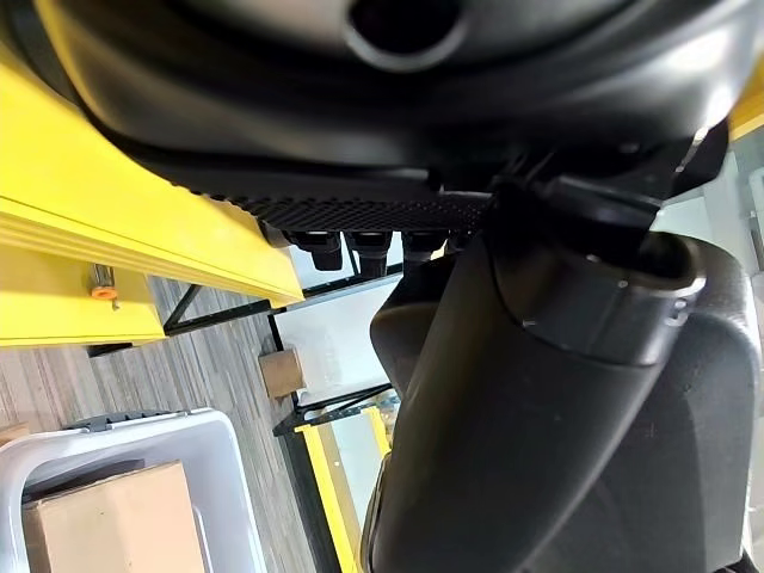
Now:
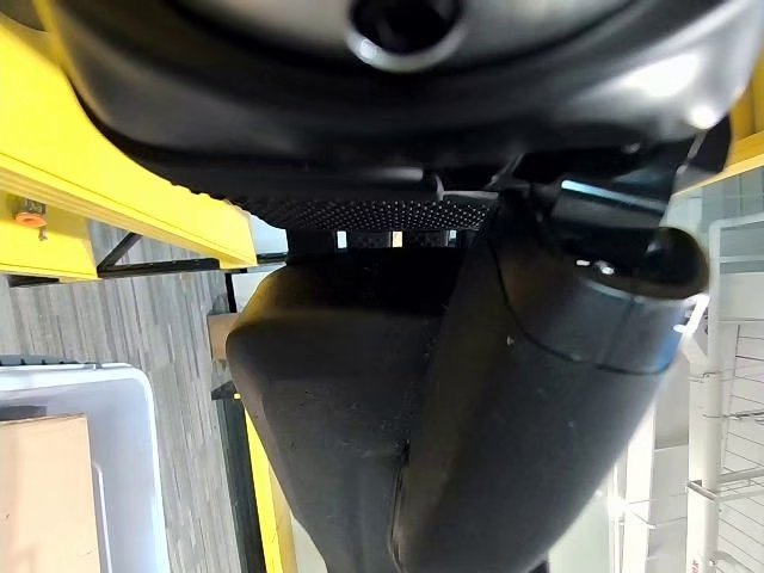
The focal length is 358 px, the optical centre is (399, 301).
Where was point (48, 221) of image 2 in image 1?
[118, 291]
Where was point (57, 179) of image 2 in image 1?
[146, 249]
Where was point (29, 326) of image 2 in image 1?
[110, 390]
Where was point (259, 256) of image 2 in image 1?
[305, 290]
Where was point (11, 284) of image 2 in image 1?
[90, 355]
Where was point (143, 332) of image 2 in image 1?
[206, 381]
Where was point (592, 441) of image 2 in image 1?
on the gripper
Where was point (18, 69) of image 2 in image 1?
[101, 159]
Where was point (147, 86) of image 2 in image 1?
on the gripper
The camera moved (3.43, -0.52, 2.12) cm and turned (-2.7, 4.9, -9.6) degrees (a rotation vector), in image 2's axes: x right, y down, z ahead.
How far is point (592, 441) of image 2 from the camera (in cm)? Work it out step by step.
Match in image 1: it moves with the camera, so can't triangulate
Depth by eye ≈ 7.1 cm
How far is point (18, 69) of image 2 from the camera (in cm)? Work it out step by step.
Match in image 1: (101, 159)
Lens distortion: too large to triangulate
Depth by eye ≈ 28.9 cm
